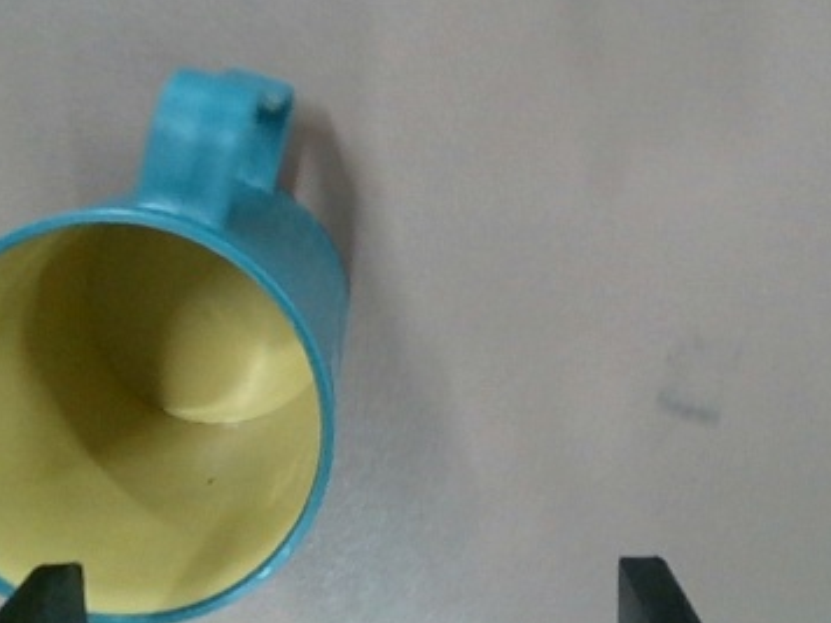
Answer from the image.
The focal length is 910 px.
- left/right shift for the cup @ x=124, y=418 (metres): left 0.066
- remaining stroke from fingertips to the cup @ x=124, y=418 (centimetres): 8.3
